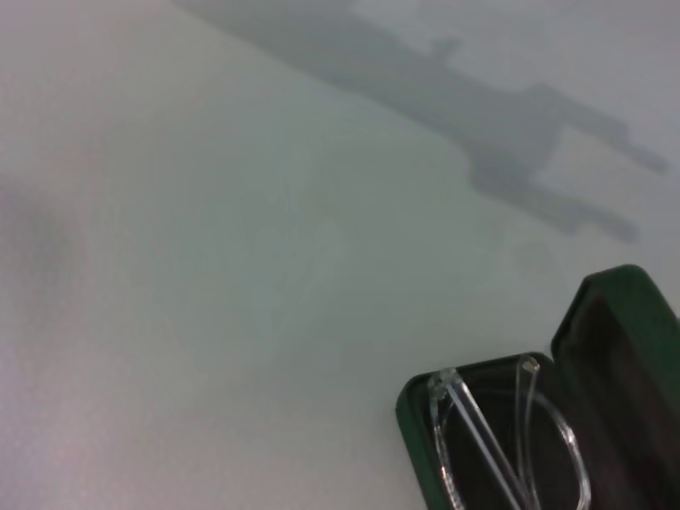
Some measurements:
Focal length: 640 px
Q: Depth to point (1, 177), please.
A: 265 mm.
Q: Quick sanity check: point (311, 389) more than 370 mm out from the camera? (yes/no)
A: No.
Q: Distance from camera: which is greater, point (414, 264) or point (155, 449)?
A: Point (414, 264).
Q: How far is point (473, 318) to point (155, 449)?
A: 131 mm.
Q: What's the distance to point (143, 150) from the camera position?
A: 287 mm.
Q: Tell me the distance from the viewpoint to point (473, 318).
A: 264 mm.
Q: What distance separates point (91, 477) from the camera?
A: 207 mm.
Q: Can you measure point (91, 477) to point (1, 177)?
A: 132 mm.
